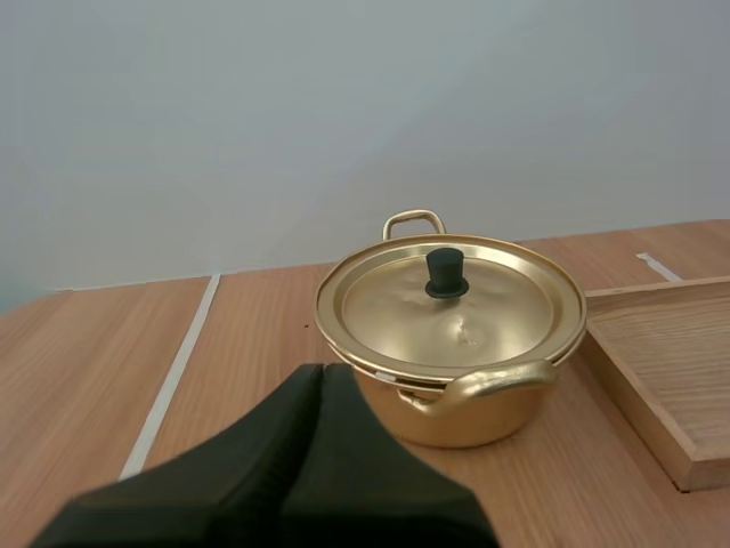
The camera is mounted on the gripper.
Give the depth of the spot at pixel <6, 234> relative to the camera. I need it in millimeters.

451 mm

So how far is the spot at pixel <650, 27> from the spot at pixel <576, 209> (millimeters)?

178 mm

What distance is the spot at pixel <278, 257> from the camera at (millimeters)?

487 mm

Find the depth of the spot at pixel <650, 27>. I need it in millimeters.

399 mm

How far off is the spot at pixel <576, 209> from whoever took this picture (millimeters)?

485 mm

I'm trying to tell which is farther from the camera, the spot at pixel <366, 81> or the spot at pixel <696, 368>.

The spot at pixel <366, 81>

Determine whether the spot at pixel <469, 307> is located at a distance greater than 210 mm from the camera. Reply YES or NO.

YES

What distance is there between the spot at pixel <6, 234> and the spot at pixel <469, 307> (millimeters)?

476 mm

